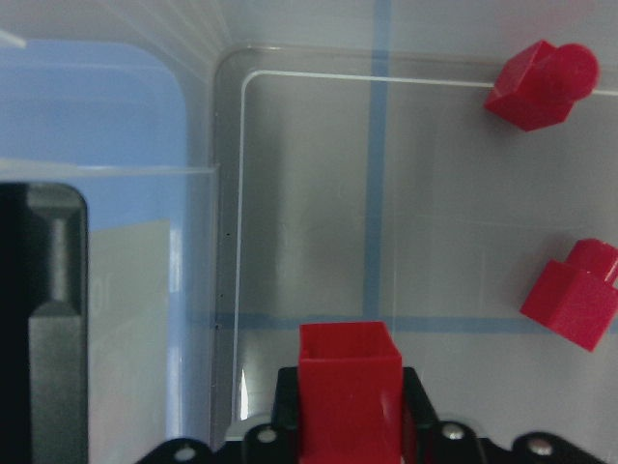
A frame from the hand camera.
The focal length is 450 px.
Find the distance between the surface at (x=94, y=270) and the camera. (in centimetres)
~13.8 centimetres.
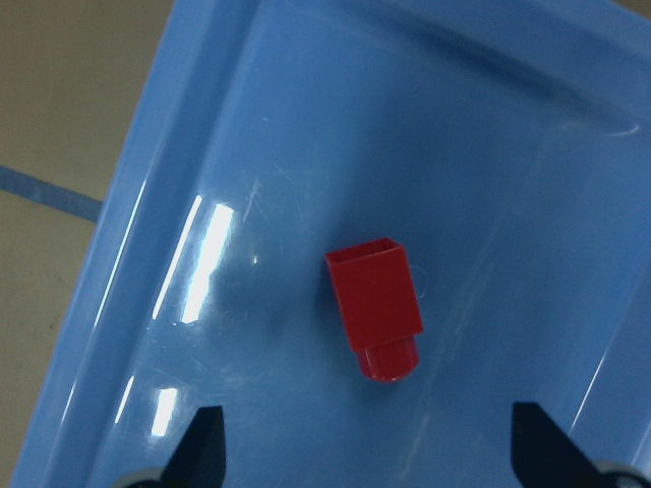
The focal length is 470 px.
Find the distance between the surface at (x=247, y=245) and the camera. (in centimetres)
~21.2 centimetres.
